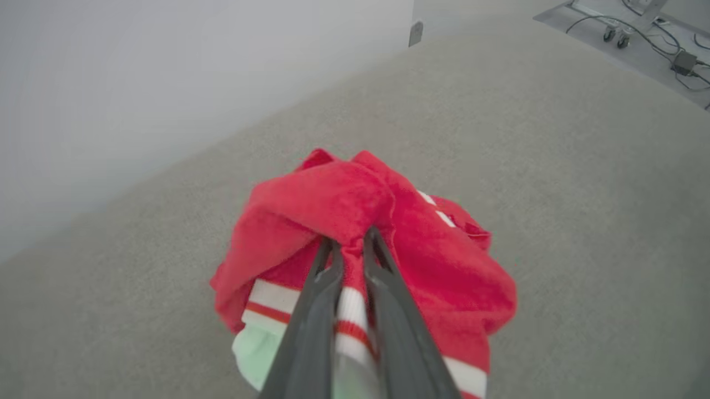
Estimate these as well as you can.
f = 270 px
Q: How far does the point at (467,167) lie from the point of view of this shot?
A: 12.2 inches.
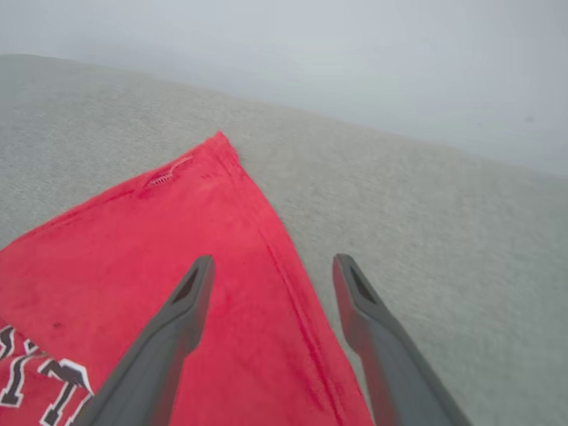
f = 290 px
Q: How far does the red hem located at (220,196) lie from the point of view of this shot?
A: 10.2 inches.
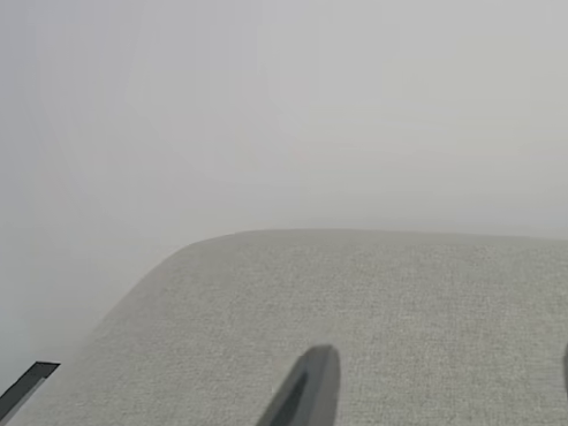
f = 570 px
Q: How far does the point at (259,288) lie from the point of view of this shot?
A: 17.7 inches.
